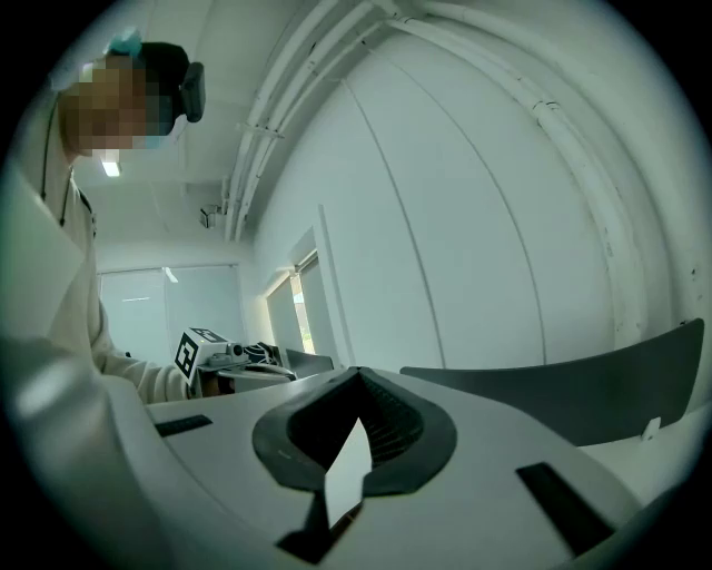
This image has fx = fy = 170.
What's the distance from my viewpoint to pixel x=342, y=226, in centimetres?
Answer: 82.0 cm.
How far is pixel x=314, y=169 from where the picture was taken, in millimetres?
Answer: Somewhere near 997 mm.
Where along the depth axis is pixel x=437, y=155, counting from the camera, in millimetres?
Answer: Roughly 445 mm.
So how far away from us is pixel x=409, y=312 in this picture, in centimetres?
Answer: The camera is 58.2 cm from pixel x=409, y=312.
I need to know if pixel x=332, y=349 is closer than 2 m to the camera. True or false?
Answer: true
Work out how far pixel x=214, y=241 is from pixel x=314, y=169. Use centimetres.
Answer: Roughly 249.3 cm in a straight line.
